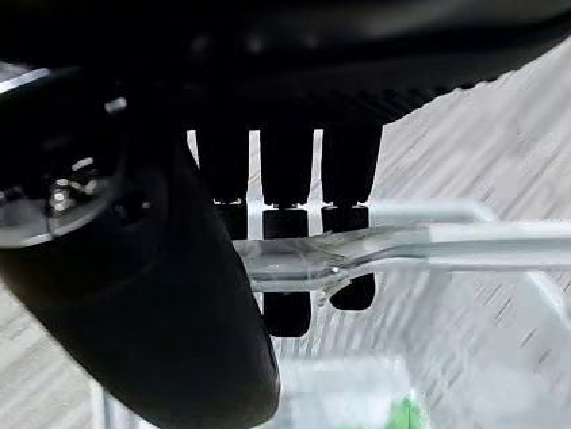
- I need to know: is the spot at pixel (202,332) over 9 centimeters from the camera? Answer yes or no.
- no
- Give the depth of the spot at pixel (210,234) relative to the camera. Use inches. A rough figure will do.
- ~2 inches
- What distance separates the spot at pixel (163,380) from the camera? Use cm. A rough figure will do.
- ~7 centimeters
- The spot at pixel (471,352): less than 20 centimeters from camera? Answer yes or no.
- no
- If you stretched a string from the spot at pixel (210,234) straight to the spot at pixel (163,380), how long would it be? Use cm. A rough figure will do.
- ~3 centimeters
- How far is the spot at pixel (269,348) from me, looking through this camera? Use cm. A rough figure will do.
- ~8 centimeters
